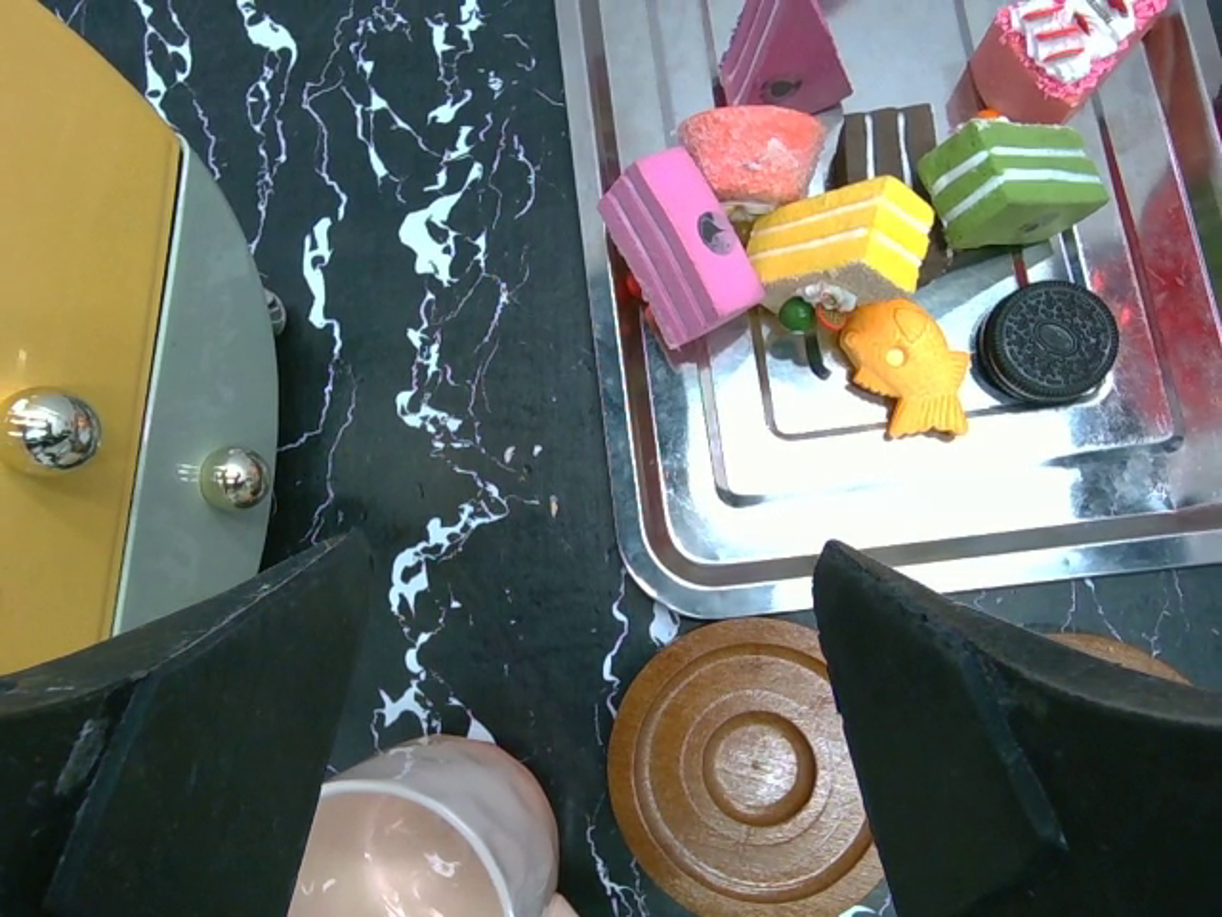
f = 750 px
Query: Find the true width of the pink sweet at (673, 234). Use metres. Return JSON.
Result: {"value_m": 0.040}
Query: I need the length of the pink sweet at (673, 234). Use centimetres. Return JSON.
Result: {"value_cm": 6.5}
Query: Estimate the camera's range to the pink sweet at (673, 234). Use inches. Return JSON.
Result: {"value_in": 10.6}
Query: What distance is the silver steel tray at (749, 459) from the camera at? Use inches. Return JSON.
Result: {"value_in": 11.7}
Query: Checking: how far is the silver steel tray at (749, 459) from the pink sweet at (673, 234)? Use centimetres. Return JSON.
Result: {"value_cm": 9.2}
